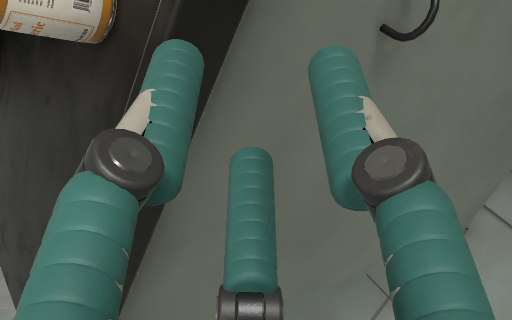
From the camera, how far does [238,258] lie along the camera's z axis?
0.121m

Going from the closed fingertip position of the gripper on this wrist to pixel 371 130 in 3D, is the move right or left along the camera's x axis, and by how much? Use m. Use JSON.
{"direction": "right", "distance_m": 0.024}

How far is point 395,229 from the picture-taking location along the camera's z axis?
7.9cm

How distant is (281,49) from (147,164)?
23.5 cm

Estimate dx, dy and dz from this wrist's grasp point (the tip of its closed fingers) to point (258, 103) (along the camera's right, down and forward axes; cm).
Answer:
(0.2, -2.9, 19.6)

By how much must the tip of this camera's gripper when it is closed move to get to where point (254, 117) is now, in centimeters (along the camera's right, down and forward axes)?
(-0.1, -2.0, 20.3)

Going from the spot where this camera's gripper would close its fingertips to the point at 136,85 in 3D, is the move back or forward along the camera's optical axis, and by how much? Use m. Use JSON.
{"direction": "forward", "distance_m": 0.126}

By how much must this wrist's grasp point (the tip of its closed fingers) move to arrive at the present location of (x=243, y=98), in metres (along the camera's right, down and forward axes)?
(-0.008, -0.031, 0.185)

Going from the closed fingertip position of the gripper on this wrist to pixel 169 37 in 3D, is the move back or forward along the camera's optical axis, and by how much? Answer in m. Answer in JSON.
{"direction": "forward", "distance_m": 0.108}

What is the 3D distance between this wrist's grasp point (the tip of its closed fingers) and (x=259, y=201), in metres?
0.021

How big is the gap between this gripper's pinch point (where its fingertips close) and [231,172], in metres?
0.022

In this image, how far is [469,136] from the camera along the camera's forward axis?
586 mm

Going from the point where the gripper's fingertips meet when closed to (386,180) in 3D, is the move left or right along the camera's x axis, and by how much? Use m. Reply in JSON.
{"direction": "right", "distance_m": 0.023}

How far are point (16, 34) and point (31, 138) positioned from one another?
0.093m

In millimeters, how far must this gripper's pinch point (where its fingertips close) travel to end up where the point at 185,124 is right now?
30

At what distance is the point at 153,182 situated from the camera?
8.5cm

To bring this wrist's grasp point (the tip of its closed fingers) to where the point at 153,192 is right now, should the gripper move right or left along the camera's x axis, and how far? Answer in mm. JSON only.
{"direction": "left", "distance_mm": 20}

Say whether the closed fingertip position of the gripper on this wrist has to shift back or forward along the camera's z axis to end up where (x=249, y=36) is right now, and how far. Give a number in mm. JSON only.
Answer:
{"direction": "forward", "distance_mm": 156}

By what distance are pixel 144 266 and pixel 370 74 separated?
0.230 m

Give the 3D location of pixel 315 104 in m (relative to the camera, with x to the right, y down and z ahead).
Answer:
(0.014, -0.013, 0.116)
